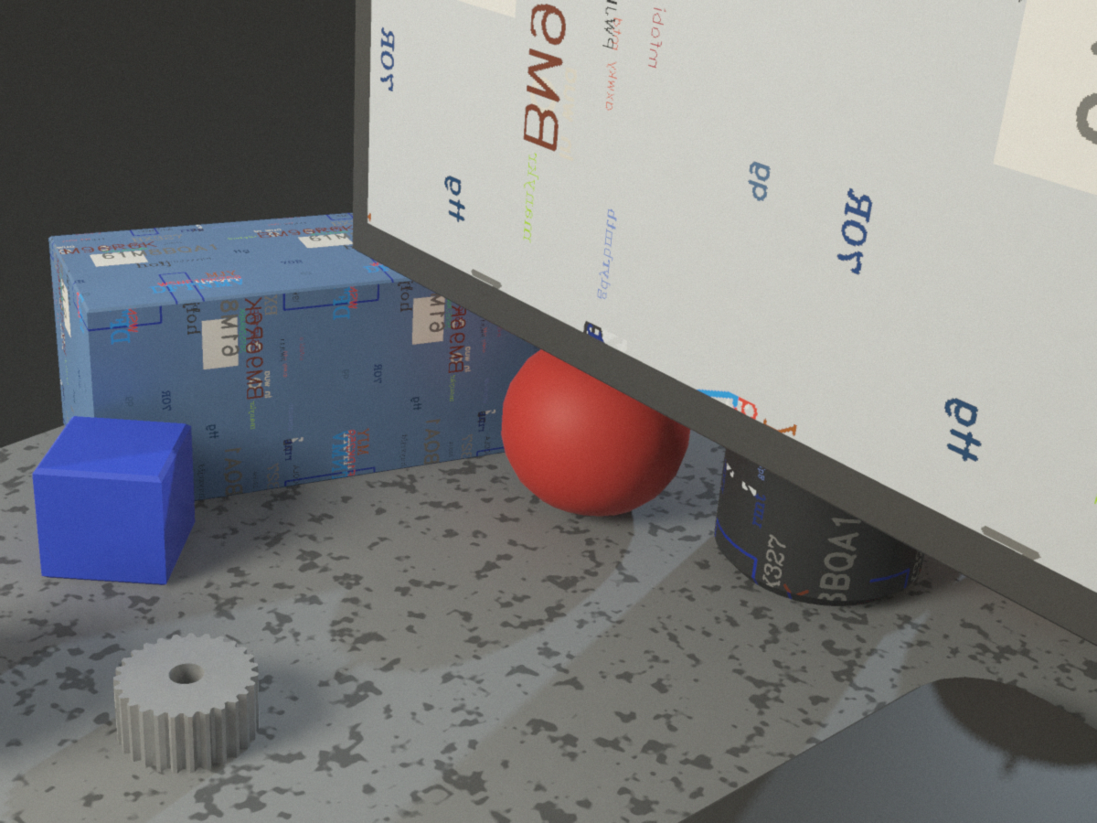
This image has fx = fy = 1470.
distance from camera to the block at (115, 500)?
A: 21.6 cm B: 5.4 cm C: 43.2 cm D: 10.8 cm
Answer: C
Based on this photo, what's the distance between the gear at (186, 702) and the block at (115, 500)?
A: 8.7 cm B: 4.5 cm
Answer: A
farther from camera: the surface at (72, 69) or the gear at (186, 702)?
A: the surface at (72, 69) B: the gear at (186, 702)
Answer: A
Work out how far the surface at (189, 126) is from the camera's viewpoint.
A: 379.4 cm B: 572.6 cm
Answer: A
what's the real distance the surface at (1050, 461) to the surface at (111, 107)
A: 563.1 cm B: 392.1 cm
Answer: B
